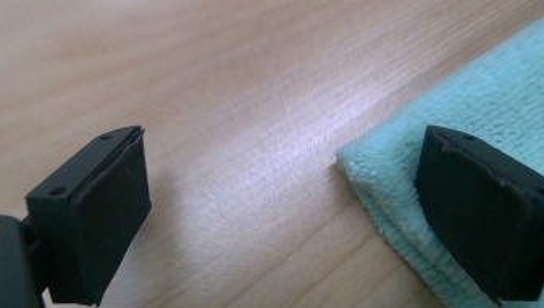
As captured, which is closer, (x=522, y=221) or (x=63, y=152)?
(x=522, y=221)

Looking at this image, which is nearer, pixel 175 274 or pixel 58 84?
pixel 175 274

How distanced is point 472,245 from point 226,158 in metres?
0.07

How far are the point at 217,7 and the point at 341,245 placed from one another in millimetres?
100

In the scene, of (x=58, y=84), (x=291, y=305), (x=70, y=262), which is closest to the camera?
(x=70, y=262)

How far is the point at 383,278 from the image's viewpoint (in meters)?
0.10

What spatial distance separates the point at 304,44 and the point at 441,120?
0.188 feet

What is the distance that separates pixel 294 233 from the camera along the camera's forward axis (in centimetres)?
10.5

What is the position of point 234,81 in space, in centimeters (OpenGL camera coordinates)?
(-1.3, 2.6, -12.4)

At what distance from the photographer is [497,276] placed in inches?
2.67

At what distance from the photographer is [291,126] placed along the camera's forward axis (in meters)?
0.12

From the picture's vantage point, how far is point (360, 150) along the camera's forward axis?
0.310 feet

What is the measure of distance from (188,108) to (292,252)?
58 millimetres

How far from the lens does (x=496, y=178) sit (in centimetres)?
6.8

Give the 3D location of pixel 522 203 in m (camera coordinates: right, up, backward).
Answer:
(0.044, -0.009, -0.063)

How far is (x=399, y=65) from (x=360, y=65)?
14 millimetres

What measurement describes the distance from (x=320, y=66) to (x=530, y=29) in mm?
74

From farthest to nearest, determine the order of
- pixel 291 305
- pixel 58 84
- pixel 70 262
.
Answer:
pixel 58 84 → pixel 291 305 → pixel 70 262

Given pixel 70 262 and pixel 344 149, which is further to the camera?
pixel 344 149

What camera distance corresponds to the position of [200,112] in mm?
118

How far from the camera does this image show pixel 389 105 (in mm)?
123

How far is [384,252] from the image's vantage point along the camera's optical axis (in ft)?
0.34

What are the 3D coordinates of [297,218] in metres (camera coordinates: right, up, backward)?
(0.008, -0.020, -0.107)
